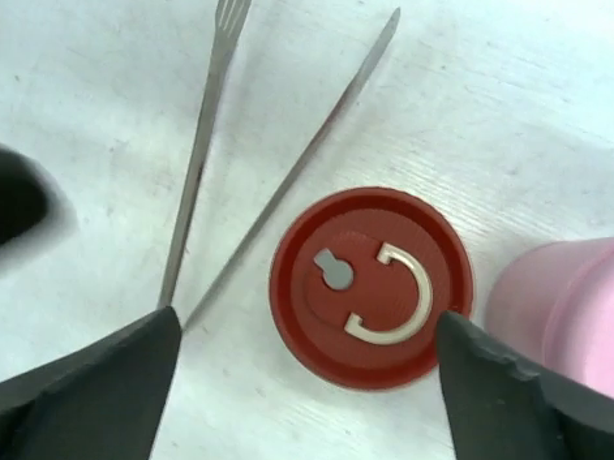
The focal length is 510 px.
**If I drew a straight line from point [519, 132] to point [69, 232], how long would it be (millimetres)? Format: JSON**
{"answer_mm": 329}

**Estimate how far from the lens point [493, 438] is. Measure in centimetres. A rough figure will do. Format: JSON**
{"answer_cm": 10}

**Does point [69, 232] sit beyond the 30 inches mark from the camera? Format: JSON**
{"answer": false}

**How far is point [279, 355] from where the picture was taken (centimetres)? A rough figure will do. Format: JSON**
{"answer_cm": 36}

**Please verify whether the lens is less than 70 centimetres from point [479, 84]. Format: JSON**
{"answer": true}

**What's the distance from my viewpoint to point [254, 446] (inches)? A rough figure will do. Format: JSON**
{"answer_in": 14}

